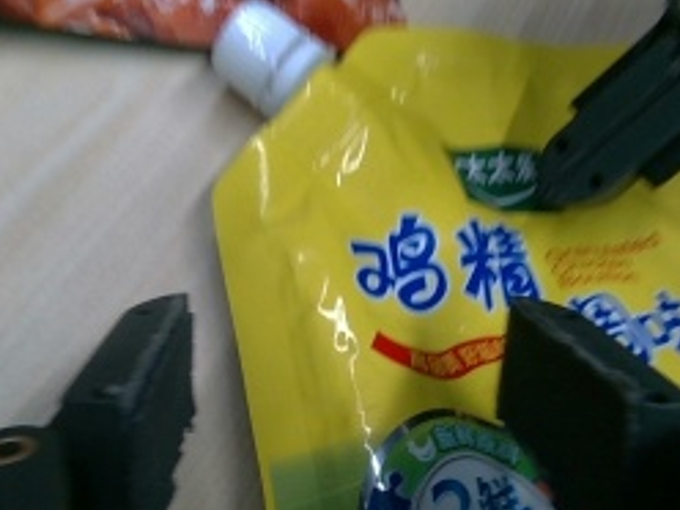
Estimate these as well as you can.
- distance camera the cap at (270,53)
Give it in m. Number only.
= 0.13
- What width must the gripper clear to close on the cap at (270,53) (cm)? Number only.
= 2
